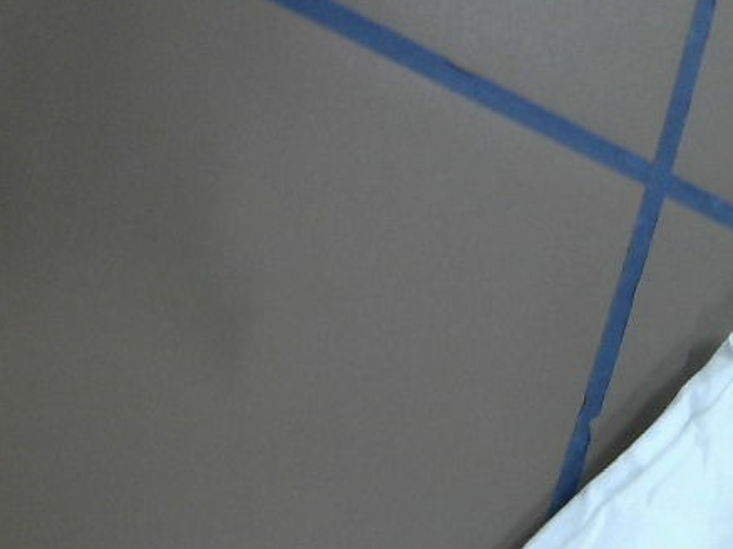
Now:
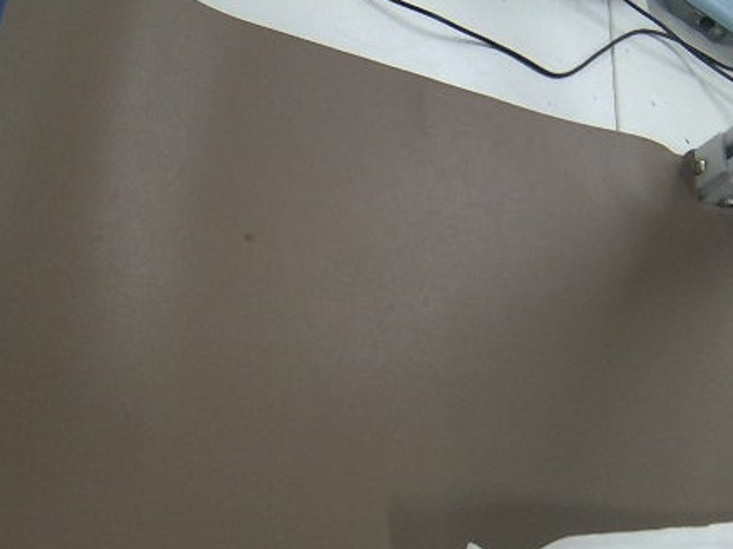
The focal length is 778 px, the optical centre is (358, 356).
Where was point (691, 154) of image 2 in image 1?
out of view
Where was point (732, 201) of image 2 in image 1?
out of view
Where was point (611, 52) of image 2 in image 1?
out of view
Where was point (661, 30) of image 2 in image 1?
out of view
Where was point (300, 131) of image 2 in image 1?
out of view
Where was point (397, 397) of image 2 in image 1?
out of view
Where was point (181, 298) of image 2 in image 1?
out of view
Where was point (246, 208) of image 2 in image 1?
out of view
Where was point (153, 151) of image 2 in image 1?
out of view
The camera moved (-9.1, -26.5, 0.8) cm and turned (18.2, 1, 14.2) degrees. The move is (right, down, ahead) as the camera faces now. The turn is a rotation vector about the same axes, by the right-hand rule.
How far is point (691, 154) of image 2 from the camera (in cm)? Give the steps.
Same point in image 1: out of view, so can't triangulate
Depth by eye ≈ 44.8 cm
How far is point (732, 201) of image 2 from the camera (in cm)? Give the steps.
Same point in image 1: out of view, so can't triangulate
Depth by eye ≈ 43.3 cm
